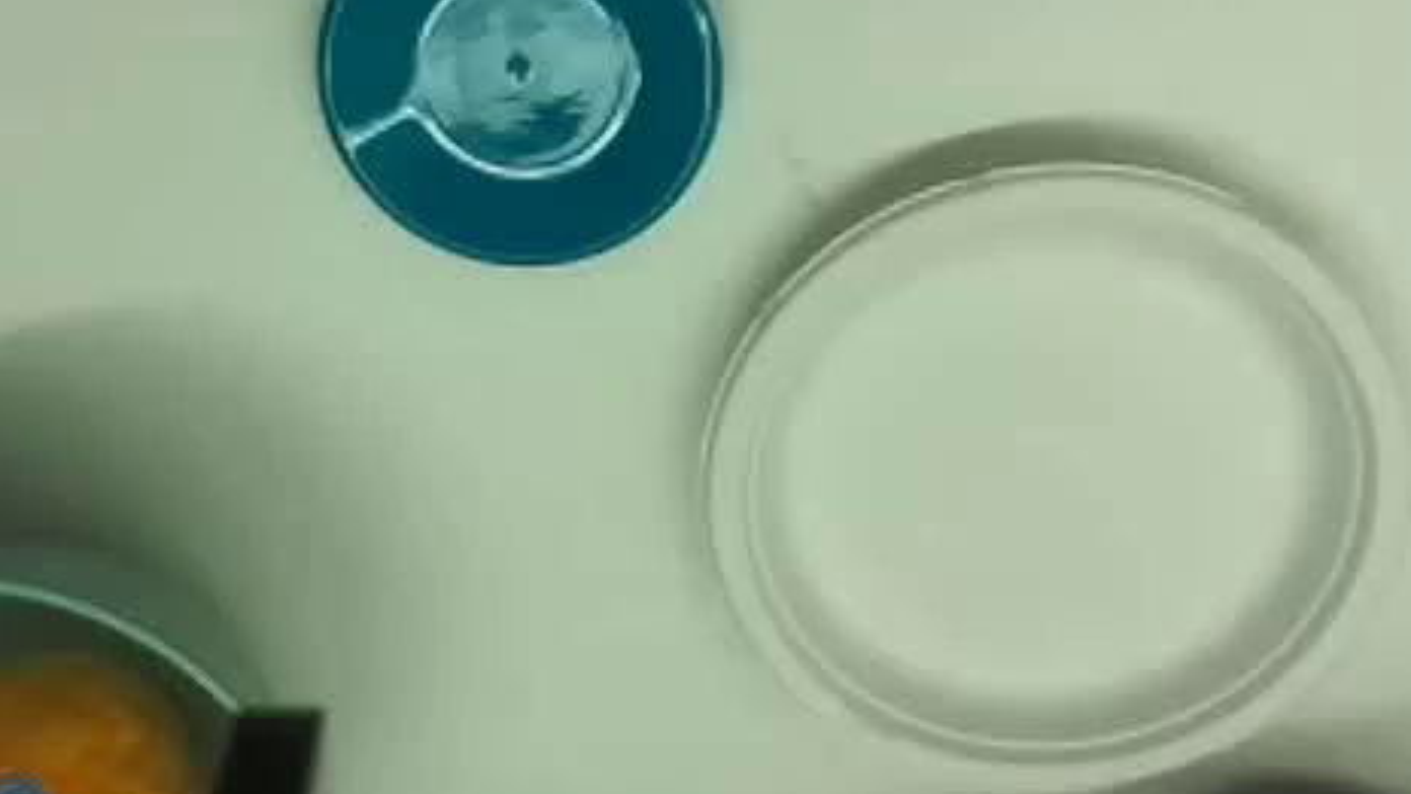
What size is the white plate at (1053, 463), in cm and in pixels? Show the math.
True size ≈ 17.2 cm
Edge pixels: (759, 320), (1350, 615)
Size in pixels = √((1350 − 759)² + (615 − 320)²) = 661 px
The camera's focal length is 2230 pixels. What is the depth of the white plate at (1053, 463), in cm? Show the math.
Distance from the camera = focal length × true size ÷ size in pixels = 2230 × 17.2 ÷ 661 = 58.0 cm
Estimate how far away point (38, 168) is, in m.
0.58
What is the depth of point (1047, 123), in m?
0.54
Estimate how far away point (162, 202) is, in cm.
57.9
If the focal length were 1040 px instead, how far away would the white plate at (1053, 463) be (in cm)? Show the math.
Distance from the camera = focal length × true size ÷ size in pixels = 1040 × 17.2 ÷ 661 = 27.1 cm
